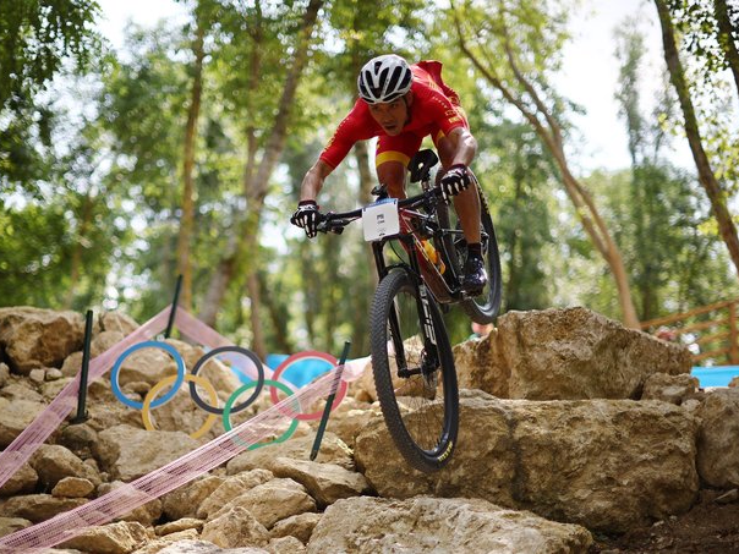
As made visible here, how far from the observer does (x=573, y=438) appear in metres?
5.36

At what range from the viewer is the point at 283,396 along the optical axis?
889 cm

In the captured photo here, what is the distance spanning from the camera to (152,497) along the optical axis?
18.1ft

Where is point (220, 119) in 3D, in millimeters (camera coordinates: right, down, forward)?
(-3859, -4099, 21292)

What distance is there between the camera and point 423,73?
5252mm

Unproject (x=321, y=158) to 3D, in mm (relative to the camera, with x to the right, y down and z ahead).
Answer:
(-299, -735, 5072)

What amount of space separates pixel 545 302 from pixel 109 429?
1598 cm

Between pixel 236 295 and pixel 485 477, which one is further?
pixel 236 295

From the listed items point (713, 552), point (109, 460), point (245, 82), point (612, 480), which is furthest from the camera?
point (245, 82)

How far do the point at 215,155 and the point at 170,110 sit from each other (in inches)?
139

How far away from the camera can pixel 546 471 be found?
17.4 feet

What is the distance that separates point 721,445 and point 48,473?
4.91 meters

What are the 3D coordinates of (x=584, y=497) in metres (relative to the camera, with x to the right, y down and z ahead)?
(1.35, 1.39, 5.16)

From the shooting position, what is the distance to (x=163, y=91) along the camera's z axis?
1836 centimetres

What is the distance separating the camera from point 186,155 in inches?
626

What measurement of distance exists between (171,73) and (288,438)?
13.5 meters

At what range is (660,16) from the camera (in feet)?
28.3

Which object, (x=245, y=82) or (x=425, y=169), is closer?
(x=425, y=169)

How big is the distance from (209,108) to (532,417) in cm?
1694

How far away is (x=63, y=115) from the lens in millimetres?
17827

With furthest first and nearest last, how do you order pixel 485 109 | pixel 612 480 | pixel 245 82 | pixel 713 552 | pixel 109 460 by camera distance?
pixel 485 109 → pixel 245 82 → pixel 109 460 → pixel 612 480 → pixel 713 552

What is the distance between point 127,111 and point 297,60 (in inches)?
261

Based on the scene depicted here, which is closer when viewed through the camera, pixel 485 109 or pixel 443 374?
pixel 443 374
